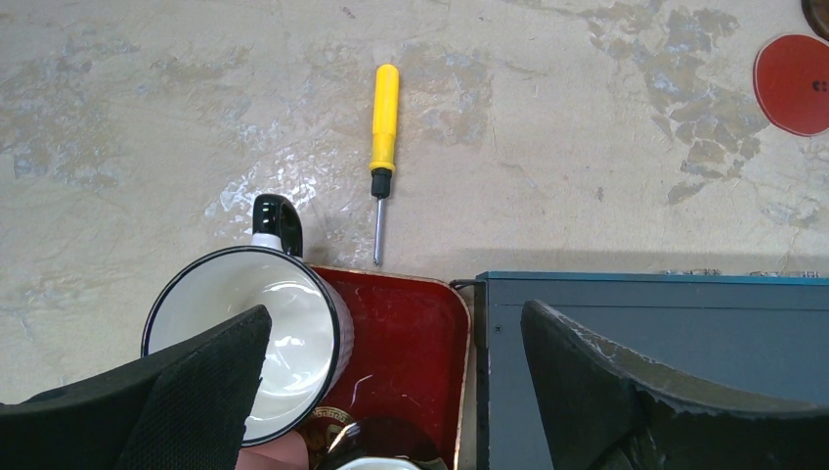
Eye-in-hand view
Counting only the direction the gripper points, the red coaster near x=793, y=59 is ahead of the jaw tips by 25.5 centimetres.
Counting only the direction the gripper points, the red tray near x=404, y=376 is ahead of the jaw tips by 4.1 centimetres.
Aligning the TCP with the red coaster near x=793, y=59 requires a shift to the right.
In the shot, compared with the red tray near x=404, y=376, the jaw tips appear higher.
